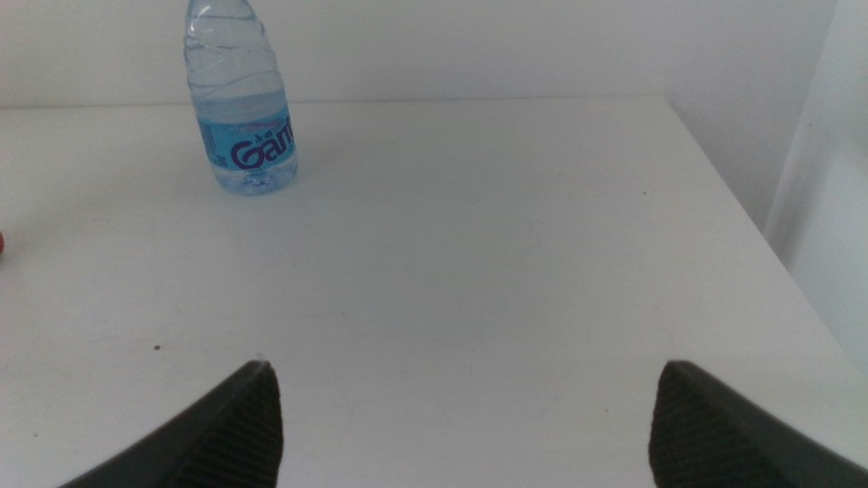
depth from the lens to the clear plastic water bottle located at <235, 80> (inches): 16.9
